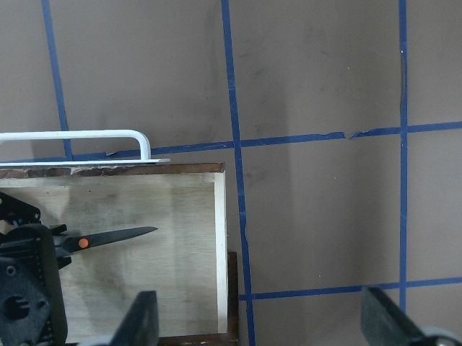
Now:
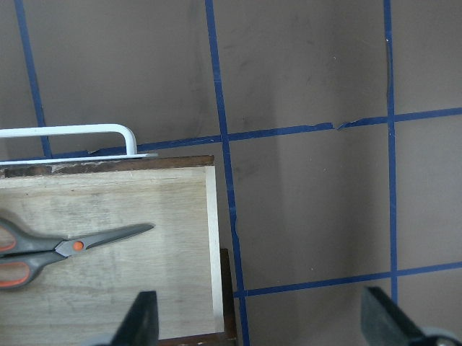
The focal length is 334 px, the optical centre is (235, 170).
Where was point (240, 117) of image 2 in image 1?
[252, 124]
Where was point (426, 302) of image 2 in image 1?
[435, 315]
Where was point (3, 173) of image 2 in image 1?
[26, 173]
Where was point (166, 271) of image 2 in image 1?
[175, 271]
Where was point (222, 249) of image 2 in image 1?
[231, 252]
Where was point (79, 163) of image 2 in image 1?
[95, 167]
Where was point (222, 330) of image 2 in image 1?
[225, 331]
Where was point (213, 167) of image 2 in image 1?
[222, 174]
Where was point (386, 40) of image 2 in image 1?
[401, 52]
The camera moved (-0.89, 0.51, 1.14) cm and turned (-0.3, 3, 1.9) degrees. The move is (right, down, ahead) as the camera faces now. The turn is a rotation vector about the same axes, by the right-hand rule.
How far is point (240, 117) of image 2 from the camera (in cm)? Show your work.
Match in image 1: (252, 124)
Lens distortion: small
With the camera's turn undone = (252, 124) rotated by (0.3, -3, -1.9) degrees = (233, 122)
Disparity in x = 233 - 240 = -7 px, too small to triangulate
Estimated depth ≈ 46.3 cm
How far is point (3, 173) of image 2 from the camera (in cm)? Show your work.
Match in image 1: (26, 173)
Lens distortion: small
With the camera's turn undone = (26, 173) rotated by (0.3, -3, -1.9) degrees = (1, 179)
Disparity in y = 179 - 173 = 6 px, too small to triangulate
Estimated depth ≈ 28.2 cm
